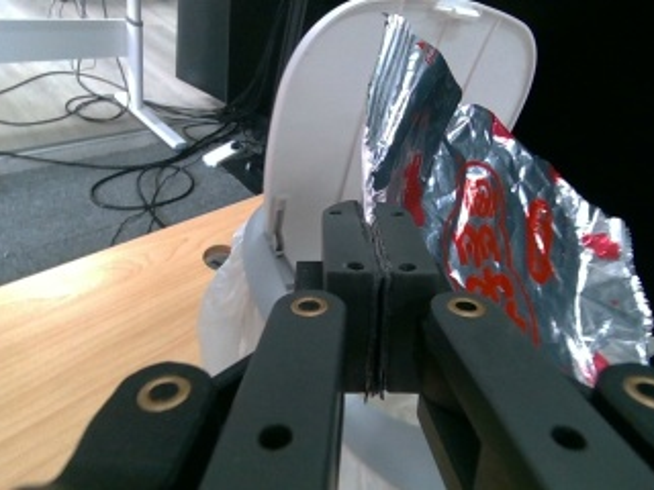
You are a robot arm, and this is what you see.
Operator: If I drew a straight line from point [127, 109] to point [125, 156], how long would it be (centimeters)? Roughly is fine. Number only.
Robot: 38
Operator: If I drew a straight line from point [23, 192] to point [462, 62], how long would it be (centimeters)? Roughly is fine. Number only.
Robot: 162
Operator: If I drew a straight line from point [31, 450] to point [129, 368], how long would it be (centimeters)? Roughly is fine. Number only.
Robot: 10
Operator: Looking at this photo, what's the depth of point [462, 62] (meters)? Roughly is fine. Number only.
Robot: 0.23
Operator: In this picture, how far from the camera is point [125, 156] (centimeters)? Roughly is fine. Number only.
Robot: 172
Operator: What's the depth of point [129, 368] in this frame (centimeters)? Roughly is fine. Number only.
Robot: 42
